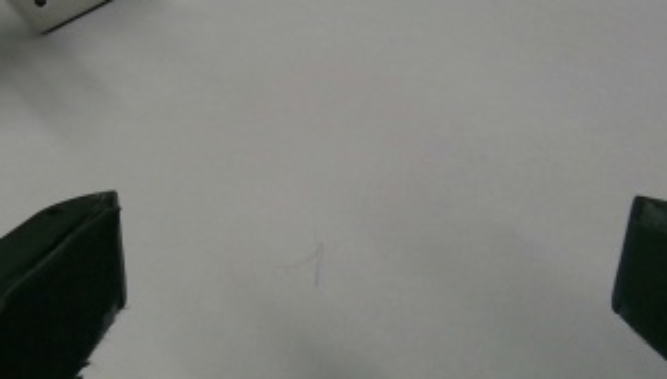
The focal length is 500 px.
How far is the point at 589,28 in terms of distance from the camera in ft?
0.862

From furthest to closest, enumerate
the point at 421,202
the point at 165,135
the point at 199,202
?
the point at 165,135 > the point at 199,202 > the point at 421,202

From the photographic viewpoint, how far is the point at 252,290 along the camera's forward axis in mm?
195

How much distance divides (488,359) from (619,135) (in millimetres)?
116

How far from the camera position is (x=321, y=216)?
8.37 inches

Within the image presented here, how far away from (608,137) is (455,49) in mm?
94

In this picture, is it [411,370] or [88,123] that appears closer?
[411,370]

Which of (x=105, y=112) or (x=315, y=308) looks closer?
(x=315, y=308)

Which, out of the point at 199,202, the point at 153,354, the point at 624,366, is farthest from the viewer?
the point at 199,202

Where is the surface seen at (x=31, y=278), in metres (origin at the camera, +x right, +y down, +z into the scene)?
(-0.037, 0.011, 0.061)

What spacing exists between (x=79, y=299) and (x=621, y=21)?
0.938 feet

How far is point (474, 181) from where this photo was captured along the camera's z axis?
0.210 metres

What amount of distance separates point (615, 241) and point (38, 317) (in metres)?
0.181

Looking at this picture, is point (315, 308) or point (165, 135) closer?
point (315, 308)

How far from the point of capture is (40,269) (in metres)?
0.063

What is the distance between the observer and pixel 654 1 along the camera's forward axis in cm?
26.8

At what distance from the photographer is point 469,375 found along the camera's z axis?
0.160m

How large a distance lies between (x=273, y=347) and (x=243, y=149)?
0.107 meters

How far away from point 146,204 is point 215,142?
0.154ft

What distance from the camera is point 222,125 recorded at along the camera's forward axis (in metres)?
0.264

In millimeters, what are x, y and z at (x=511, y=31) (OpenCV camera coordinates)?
(97, -87, 274)

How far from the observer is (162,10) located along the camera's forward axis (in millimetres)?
367

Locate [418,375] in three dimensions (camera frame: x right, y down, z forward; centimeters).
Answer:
(2.7, 5.9, 16.3)
